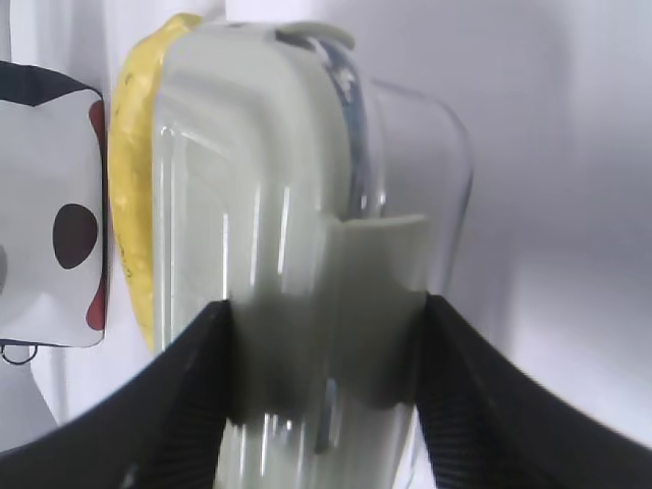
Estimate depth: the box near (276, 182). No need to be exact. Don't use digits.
Ten centimetres.
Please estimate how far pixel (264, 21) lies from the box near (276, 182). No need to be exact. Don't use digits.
Seventeen centimetres.
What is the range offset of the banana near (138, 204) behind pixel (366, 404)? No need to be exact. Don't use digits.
Seventeen centimetres.
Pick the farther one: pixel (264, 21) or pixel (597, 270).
Pixel (264, 21).
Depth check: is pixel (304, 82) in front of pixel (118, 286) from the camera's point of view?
Yes.
